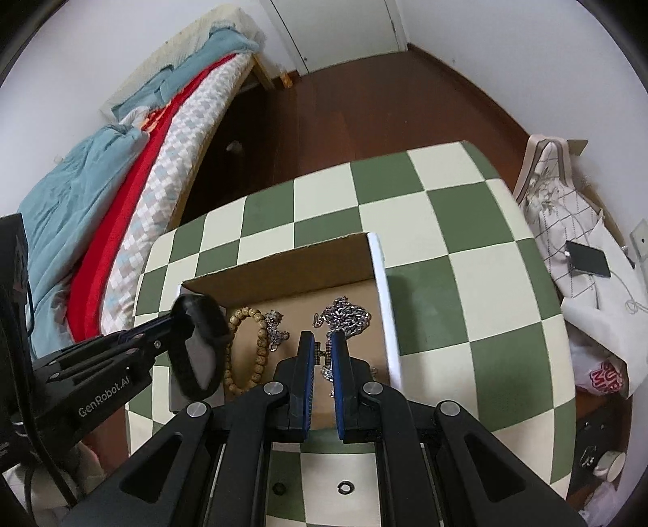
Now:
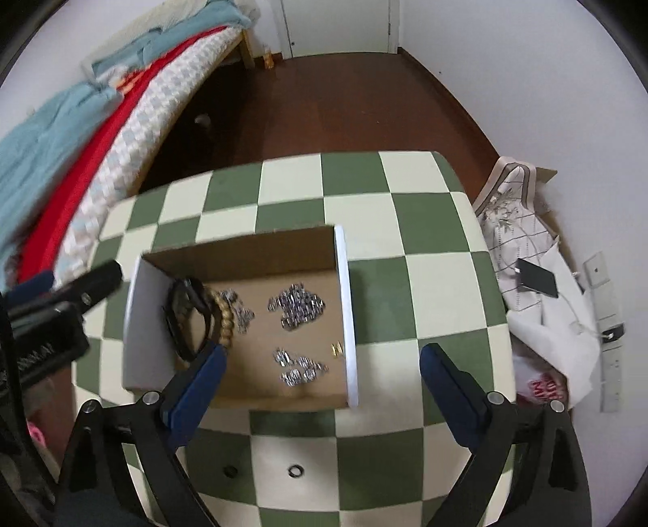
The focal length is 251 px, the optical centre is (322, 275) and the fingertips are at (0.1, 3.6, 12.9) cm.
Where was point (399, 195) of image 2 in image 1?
[435, 192]
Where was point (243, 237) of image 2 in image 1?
[280, 254]
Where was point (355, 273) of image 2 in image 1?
[398, 280]
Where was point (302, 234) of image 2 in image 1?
[338, 245]
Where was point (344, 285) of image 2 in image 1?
[382, 291]
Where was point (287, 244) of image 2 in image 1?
[324, 257]
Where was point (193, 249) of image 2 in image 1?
[233, 272]
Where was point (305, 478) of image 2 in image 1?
[356, 494]
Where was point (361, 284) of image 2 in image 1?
[404, 290]
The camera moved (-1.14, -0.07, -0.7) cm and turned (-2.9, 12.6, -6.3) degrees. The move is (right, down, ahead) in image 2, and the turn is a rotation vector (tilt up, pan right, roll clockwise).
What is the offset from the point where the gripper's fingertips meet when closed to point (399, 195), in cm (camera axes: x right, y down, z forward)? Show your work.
In image 1: (435, 192)
Lens distortion: too large to triangulate
Depth by eye ≈ 26.1 cm
Right of the camera ≈ 8.7 cm
Down from the camera ≈ -9.0 cm
Offset = (right, down, depth) − fingertips = (8.7, -9.0, 26.1) − (0.1, 3.6, 12.9) = (8.6, -12.6, 13.2) cm
Is that point where the fingertips would close? no
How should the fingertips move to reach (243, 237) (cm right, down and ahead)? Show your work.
In image 1: (280, 254)
Lens distortion: too large to triangulate
Depth by eye ≈ 17.5 cm
Right of the camera ≈ -5.8 cm
Down from the camera ≈ -2.8 cm
Offset = (right, down, depth) − fingertips = (-5.8, -2.8, 17.5) − (0.1, 3.6, 12.9) = (-5.9, -6.4, 4.6) cm
Is that point where the fingertips would close? no
